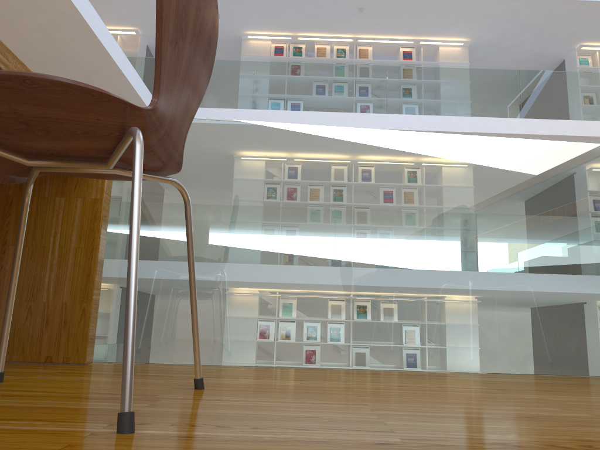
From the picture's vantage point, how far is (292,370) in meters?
1.44

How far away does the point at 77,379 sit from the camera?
3.35 feet

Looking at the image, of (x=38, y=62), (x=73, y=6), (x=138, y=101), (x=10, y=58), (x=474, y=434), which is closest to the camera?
(x=474, y=434)

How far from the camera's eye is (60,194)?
4.82 feet

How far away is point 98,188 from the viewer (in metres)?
1.47

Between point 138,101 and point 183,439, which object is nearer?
point 183,439

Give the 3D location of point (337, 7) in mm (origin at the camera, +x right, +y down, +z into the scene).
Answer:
(552, -3177, 7585)

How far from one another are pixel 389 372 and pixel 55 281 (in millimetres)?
968

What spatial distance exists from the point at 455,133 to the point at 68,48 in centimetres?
474

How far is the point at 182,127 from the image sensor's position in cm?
87

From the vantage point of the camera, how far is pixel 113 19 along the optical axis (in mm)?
8063

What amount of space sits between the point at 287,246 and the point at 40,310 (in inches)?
28.1

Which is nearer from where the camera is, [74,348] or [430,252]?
[74,348]

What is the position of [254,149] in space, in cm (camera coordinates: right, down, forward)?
(-15, -24, 166)

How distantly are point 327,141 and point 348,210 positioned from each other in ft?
0.77

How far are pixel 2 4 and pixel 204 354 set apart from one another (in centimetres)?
467

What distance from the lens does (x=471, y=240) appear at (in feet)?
5.45

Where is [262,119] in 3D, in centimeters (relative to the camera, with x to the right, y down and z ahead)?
(-50, -140, 686)

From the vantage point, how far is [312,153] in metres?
1.67

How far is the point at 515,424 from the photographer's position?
2.16 feet

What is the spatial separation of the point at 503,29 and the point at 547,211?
7.33 m

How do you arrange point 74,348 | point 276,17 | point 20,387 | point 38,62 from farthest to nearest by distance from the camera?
point 276,17
point 38,62
point 74,348
point 20,387
